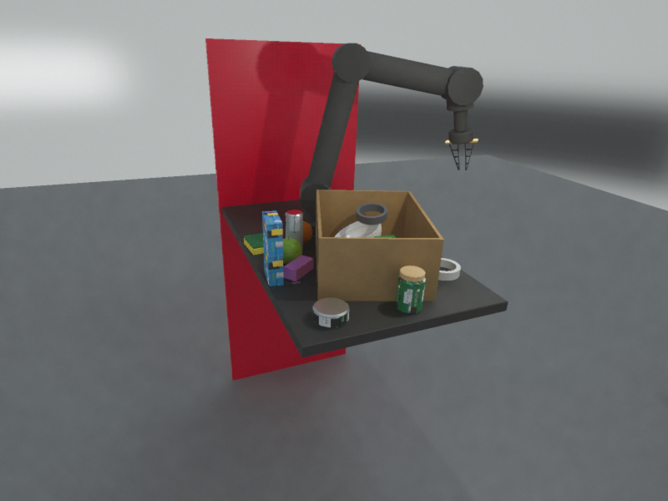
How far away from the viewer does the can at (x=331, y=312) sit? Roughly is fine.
101 centimetres
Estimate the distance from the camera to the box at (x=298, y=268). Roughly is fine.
121 centimetres
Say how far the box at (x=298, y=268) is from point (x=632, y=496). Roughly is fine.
149 centimetres
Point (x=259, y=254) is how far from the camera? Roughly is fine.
137 centimetres
